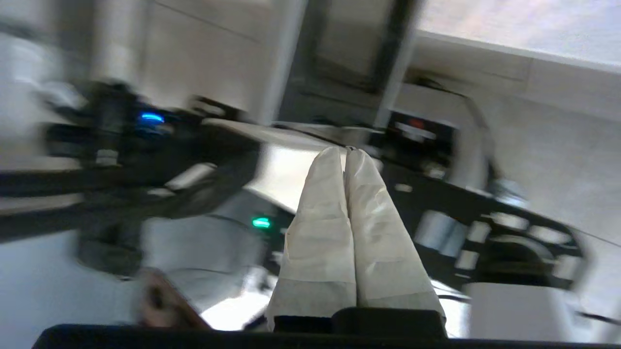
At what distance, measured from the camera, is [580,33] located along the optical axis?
1.232ft

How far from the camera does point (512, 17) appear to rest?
1.348ft

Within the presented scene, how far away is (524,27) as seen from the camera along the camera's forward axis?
0.405 meters

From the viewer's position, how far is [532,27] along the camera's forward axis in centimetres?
40.1

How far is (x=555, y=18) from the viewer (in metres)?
0.387
